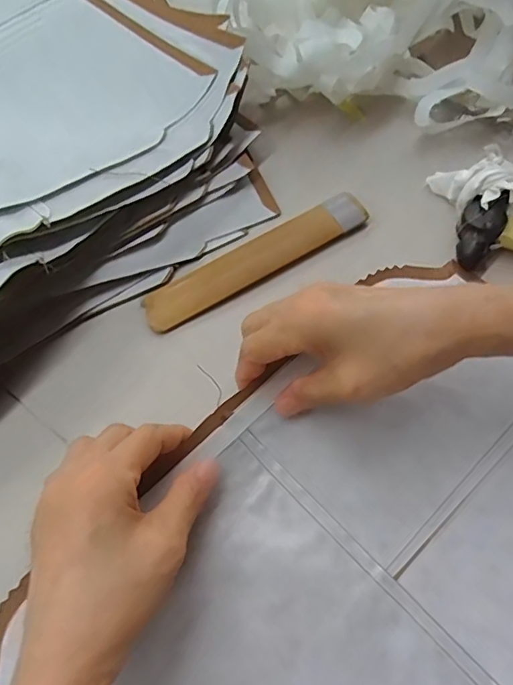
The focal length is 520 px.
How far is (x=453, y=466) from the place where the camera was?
30.8 centimetres

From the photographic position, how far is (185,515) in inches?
10.00

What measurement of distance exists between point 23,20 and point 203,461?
383 mm

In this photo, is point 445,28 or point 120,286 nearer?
point 120,286

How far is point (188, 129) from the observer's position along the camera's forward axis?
0.375m

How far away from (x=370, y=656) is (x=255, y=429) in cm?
13.2

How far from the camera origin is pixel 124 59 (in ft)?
1.323

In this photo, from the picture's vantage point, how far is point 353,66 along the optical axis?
385 millimetres

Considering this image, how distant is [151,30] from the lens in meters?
0.412

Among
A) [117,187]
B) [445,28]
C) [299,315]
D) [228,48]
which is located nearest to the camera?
[299,315]

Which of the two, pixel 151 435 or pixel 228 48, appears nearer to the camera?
pixel 151 435

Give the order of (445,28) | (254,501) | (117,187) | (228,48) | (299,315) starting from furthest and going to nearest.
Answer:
(445,28) → (228,48) → (117,187) → (254,501) → (299,315)

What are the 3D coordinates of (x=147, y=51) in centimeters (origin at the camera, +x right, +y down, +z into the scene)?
(-8.4, -22.4, 40.3)

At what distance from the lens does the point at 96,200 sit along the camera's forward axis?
32.8 centimetres

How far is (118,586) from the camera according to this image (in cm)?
21.8

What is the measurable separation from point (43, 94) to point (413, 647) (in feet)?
1.412

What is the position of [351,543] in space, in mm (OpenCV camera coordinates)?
(53, 111, 290)

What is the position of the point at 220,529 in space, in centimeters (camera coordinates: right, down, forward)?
(-2.0, 10.6, 29.6)

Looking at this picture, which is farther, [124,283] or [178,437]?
[124,283]

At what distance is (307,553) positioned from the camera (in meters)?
0.289

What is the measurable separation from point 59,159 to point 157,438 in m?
0.201

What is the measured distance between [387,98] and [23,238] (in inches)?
11.74

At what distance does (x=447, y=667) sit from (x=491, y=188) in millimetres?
291
